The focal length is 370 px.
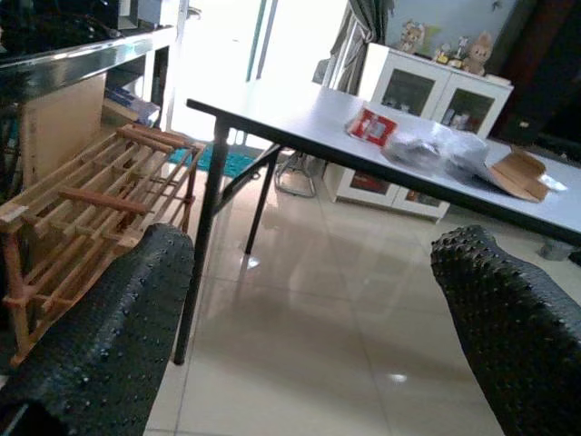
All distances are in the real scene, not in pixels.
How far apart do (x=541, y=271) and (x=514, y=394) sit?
0.96 inches

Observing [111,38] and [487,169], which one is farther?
[111,38]

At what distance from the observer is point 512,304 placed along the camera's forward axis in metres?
0.070

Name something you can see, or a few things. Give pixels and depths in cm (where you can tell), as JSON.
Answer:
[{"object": "red packet", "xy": [372, 127], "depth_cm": 65.7}, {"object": "white table", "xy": [300, 113]}, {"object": "white cabinet", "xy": [436, 101]}]

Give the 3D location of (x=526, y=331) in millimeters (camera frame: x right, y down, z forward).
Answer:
(42, 21, 66)

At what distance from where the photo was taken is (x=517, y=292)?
0.231 feet

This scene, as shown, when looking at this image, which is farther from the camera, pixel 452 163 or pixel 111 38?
pixel 111 38

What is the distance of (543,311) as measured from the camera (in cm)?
6.5

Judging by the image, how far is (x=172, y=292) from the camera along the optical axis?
0.084 m

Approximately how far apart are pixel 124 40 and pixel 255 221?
2.213 feet

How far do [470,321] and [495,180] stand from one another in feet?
2.050

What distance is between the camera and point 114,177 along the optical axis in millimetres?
861

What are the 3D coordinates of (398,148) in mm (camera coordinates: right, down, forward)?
(178, -107, 605)

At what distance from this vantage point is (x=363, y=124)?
661mm

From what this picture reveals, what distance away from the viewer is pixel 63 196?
676 mm

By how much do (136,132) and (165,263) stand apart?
0.995 meters

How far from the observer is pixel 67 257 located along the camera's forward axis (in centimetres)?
74.5

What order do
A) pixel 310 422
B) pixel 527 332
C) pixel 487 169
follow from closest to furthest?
pixel 527 332 → pixel 487 169 → pixel 310 422
